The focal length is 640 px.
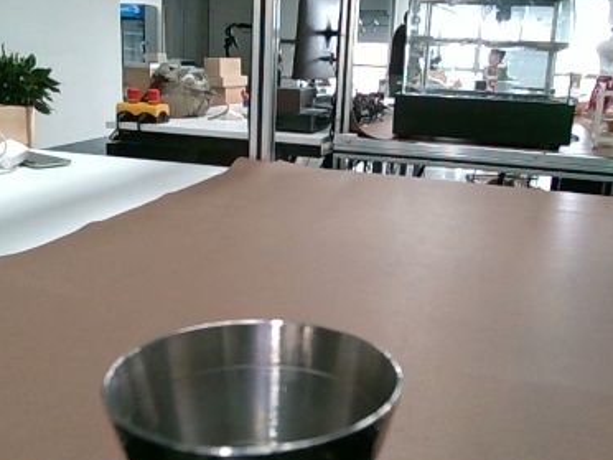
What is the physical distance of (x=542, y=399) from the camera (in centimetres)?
41.0

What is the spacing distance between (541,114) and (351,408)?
1.65 meters

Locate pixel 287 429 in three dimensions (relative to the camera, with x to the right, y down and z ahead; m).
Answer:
(-0.005, 0.058, 0.186)

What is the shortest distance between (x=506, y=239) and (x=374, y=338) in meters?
0.36

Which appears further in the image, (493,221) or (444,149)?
(444,149)

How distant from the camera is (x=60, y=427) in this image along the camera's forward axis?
357 millimetres

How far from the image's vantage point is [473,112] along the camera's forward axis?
5.580 feet

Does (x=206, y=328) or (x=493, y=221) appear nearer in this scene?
(x=206, y=328)

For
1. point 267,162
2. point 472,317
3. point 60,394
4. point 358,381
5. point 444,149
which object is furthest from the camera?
point 444,149

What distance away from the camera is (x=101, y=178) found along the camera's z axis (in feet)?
3.60

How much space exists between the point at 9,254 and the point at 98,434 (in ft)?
1.33

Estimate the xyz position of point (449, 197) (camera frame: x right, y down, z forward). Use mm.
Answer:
(230, -53, 1027)

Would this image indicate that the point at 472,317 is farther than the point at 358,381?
Yes

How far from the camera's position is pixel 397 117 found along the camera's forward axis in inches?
68.82

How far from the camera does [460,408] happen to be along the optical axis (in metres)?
0.39

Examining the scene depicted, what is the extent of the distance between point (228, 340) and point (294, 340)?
0.02m

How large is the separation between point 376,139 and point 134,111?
75.6 cm

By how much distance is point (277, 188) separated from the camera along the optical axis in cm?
102.6

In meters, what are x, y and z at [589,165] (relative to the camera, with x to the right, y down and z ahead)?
(0.709, -0.161, 1.583)

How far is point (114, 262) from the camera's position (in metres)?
0.64

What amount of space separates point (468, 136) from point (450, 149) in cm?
9.2

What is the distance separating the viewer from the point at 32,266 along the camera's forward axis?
61.7 cm

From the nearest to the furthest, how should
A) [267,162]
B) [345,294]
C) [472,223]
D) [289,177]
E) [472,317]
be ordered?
[472,317]
[345,294]
[472,223]
[289,177]
[267,162]
